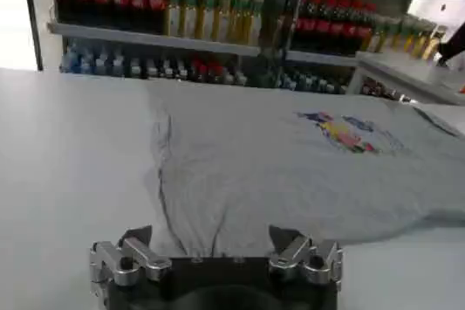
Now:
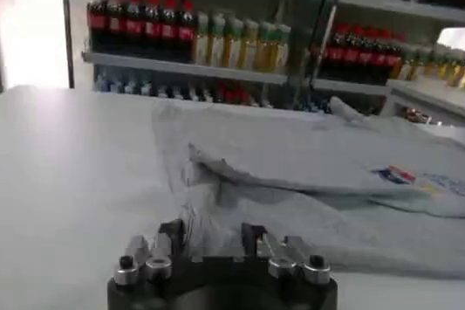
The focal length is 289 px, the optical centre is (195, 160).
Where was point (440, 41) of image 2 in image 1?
[409, 12]
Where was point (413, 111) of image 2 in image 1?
[379, 82]
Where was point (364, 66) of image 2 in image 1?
[336, 38]
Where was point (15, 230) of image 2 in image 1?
out of view
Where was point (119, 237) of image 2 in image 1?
[81, 223]
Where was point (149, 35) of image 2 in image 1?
[118, 4]
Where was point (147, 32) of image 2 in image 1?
[116, 2]
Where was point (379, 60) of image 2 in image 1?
[350, 32]
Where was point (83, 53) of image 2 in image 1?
[49, 24]
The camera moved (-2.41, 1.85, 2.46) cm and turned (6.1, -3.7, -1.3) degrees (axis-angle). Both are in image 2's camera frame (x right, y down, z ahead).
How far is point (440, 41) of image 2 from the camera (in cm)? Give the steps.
Match in image 1: (409, 12)
Lens distortion: small
Without the rotation = (409, 12) rotated by (-6.1, 3.7, 1.3) degrees = (431, 48)
Disparity in x = 431 - 440 = -9 px, too small to triangulate
Estimated depth ≈ 165.2 cm
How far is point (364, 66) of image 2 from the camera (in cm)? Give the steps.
Match in image 1: (336, 38)
Lens distortion: small
Without the rotation = (336, 38) rotated by (-6.1, 3.7, 1.3) degrees = (356, 73)
Disparity in x = 356 - 364 = -8 px, too small to triangulate
Estimated depth ≈ 134.7 cm
